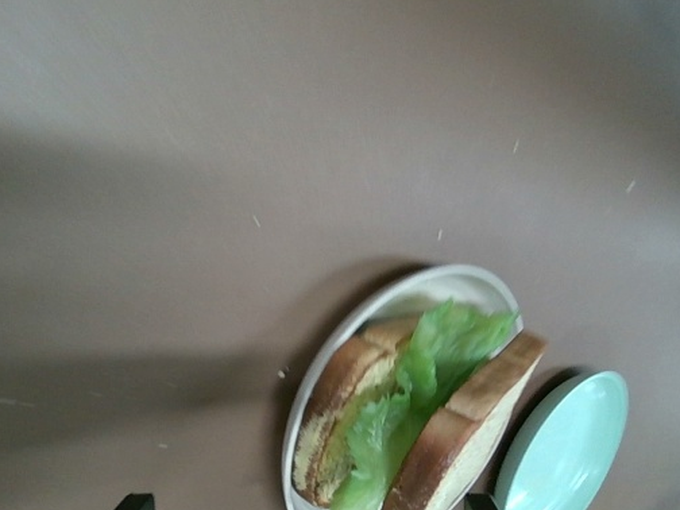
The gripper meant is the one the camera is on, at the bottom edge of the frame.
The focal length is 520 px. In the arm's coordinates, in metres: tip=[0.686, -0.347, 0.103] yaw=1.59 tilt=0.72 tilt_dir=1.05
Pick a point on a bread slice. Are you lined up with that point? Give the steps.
Bread slice: at (455, 445)
Where the gripper would land if it went straight down: (179, 363)
Gap right in the picture ≈ 0.088 m
Gap up in the picture ≈ -0.034 m
Picture right, in the arm's axes = (cos(yaw), sin(yaw)) = (cos(1.59), sin(1.59)) = (-0.019, 1.000)
Picture up, in the arm's axes = (-sin(yaw), cos(yaw)) = (-1.000, -0.019)
Move = gap right · picture right + gap up · picture up = 0.088 · (-0.019, 1.000) + (-0.034) · (-1.000, -0.019) = (0.032, 0.089) m
Target = tip + move = (0.686, -0.347) + (0.032, 0.089) = (0.718, -0.258) m
Length of the move = √(0.032² + 0.089²) = 0.095 m
Lined up (within 0.02 m)? 0.095 ≥ 0.02, so no
